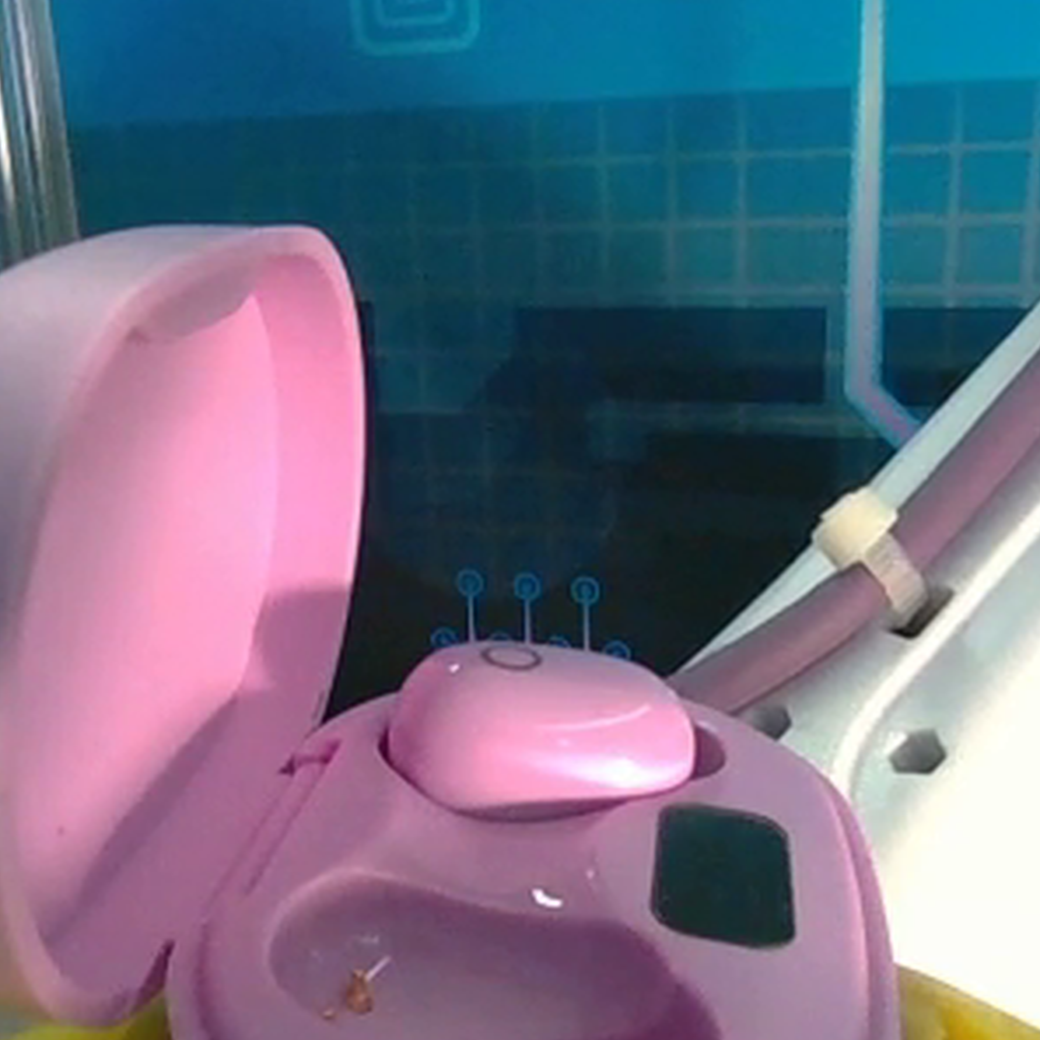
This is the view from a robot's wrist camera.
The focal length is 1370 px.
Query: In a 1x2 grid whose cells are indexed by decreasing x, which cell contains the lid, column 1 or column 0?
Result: Column 1.
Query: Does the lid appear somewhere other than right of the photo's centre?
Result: Yes.
